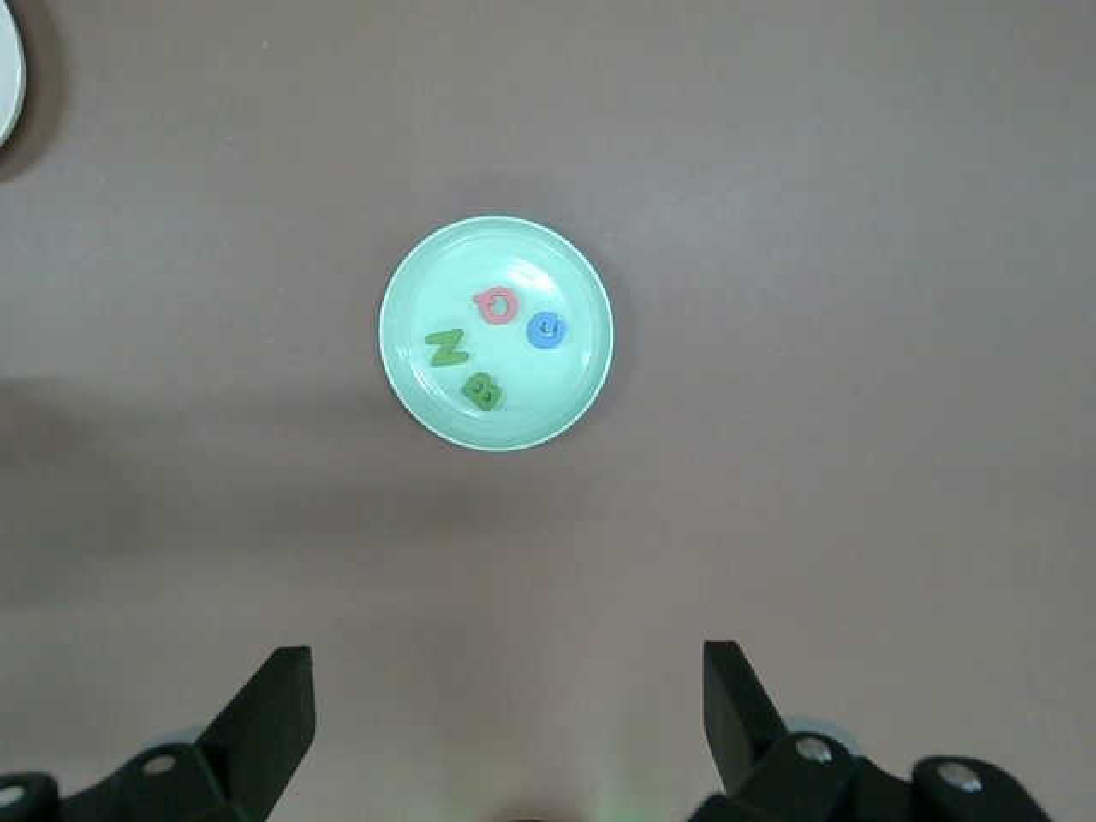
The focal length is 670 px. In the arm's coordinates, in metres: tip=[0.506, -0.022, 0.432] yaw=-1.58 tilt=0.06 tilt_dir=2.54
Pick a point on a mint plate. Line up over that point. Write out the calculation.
Mint plate: at (548, 406)
Where the gripper would land: (551, 401)
Offset right in the image ≈ -0.002 m
Offset up in the image ≈ -0.004 m
Image right, in the arm's axes = (cos(yaw), sin(yaw)) = (cos(-1.58), sin(-1.58)) = (-0.009, -1.000)
Image up, in the arm's axes = (-sin(yaw), cos(yaw)) = (1.000, -0.009)
Move = offset right × image right + offset up × image up = -0.002 × (-0.009, -1.000) + (-0.004) × (1.000, -0.009) = (-0.004, 0.002) m
Goal = tip + move = (0.506, -0.022) + (-0.004, 0.002) = (0.502, -0.020) m
Distance to move = √((-0.004)² + 0.002²) = 0.004 m
Lined up before moving (within 0.02 m)? 0.004 < 0.02, so yes
